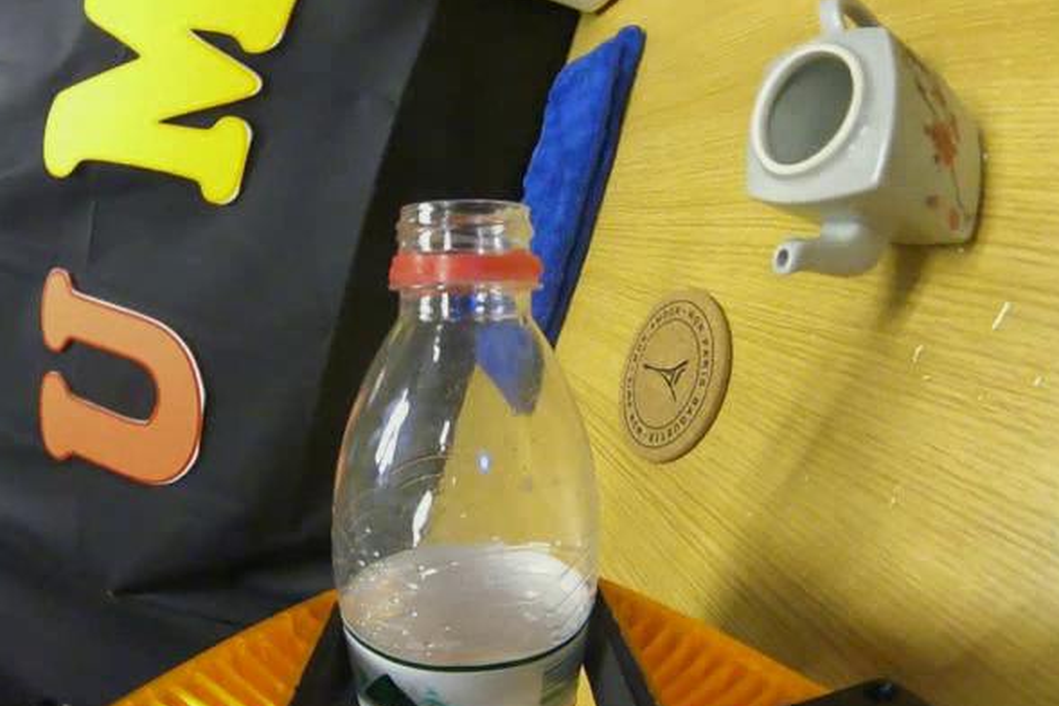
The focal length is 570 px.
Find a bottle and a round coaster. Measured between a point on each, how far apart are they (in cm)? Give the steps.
Bottle: at (462, 491), depth ≈ 9.5 cm
Round coaster: at (678, 356), depth ≈ 26.3 cm
Difference across the image ≈ 10.4 cm
Depth difference = 26.3 − 9.5 = 16.8 cm
Straight-line distance = √(difference across the image² + depth difference²) = √(10.4² + 16.8²) = 19.8 cm
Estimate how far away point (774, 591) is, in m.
0.160
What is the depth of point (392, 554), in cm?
9.6
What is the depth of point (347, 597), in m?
0.103
